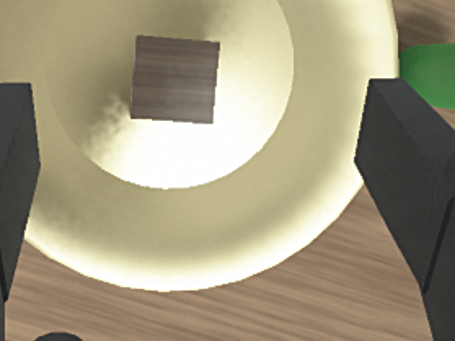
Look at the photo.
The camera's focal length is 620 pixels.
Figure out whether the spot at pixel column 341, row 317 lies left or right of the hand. right
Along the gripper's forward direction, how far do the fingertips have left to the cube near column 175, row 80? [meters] 0.13 m
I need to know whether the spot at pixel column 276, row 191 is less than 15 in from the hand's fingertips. yes
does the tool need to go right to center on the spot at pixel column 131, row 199 no
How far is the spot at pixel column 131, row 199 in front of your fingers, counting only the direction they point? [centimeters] 14 cm
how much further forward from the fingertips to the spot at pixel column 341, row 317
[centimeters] 12 cm
